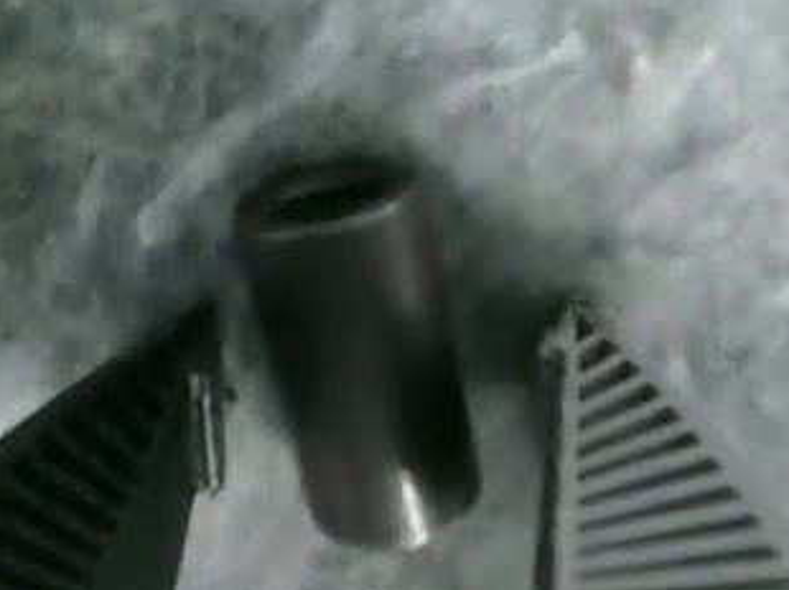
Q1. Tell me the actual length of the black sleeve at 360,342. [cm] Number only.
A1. 3.5

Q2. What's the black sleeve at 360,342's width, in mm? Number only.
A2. 17

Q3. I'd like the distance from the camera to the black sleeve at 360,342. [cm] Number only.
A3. 10.1

